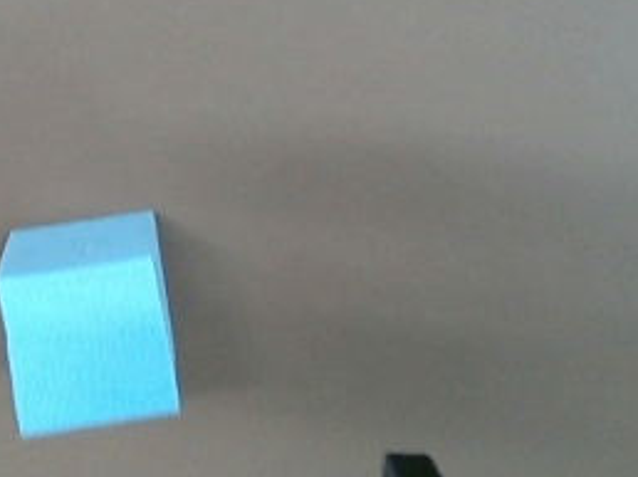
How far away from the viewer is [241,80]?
382 millimetres

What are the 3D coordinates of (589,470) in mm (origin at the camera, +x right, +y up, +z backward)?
(118, -102, -464)

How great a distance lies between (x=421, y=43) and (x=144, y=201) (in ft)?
0.425

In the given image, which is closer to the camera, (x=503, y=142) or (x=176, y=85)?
(x=176, y=85)

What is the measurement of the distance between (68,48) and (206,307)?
0.123 metres

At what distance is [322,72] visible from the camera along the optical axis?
38.7cm

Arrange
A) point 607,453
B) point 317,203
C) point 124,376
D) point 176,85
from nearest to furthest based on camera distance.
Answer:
point 124,376 < point 176,85 < point 317,203 < point 607,453

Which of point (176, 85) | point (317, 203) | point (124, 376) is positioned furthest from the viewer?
point (317, 203)

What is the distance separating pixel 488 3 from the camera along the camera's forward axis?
1.286 ft

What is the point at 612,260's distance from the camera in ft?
1.428

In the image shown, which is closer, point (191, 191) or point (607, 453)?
point (191, 191)

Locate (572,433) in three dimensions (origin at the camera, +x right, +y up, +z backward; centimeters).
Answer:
(11.0, -8.5, -45.6)

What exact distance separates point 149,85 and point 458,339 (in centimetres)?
17.3

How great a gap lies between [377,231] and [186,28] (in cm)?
11.7

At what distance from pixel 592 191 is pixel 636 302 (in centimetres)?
5.5

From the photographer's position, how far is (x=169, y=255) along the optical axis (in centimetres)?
39.8

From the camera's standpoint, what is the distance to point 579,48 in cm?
40.5

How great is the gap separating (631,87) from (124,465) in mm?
268

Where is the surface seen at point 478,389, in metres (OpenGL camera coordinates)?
(0.067, -0.064, -0.442)

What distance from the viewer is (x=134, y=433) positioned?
0.418 m

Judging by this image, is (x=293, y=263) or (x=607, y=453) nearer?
(x=293, y=263)

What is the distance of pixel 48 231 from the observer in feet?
1.233

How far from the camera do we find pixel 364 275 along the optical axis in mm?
416
